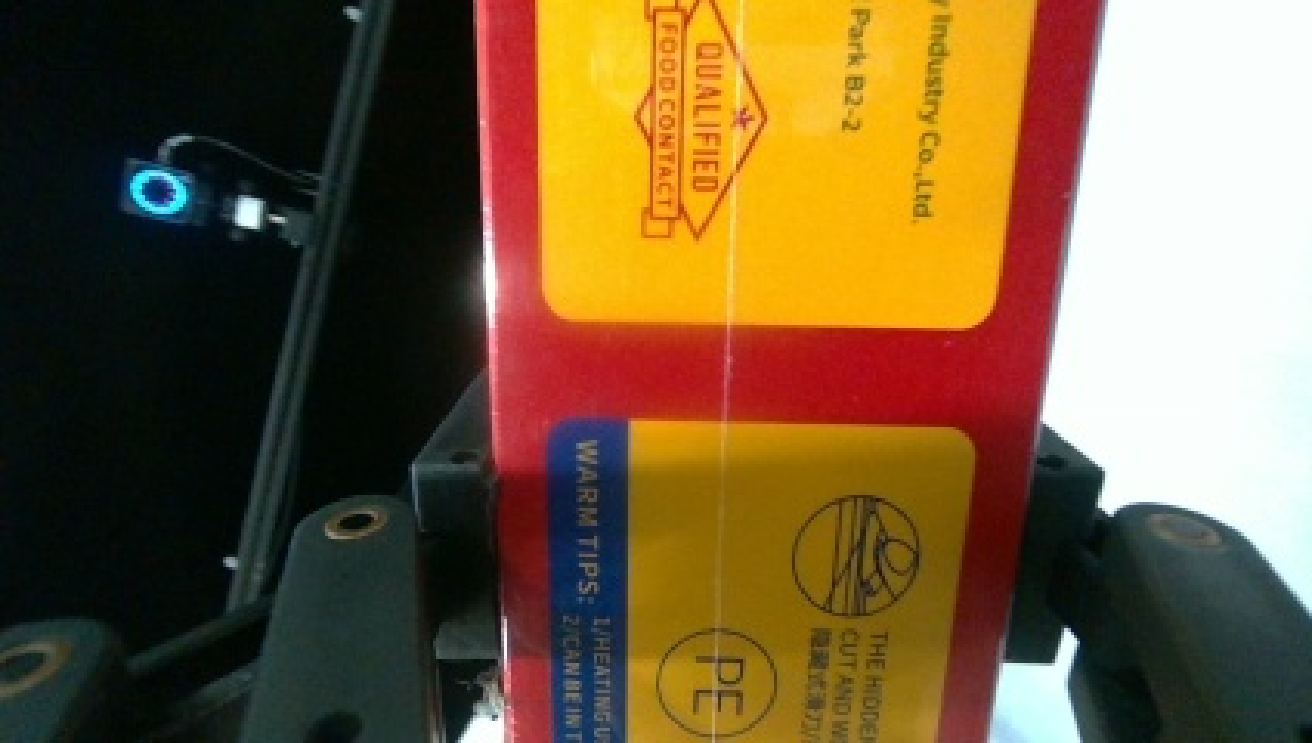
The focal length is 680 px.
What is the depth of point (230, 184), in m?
0.92
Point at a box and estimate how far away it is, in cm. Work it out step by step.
Position in the image: (775, 311)
Opposite edges: (493, 371), (1044, 371)
Size in the image = 1044 − 493 = 551 px
Real size ≈ 5.6 cm
Depth = focal length × real size / size in the image = 680 × 5.6 / 551 = 6.9 cm
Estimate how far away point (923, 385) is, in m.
0.07
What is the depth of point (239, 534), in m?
1.02
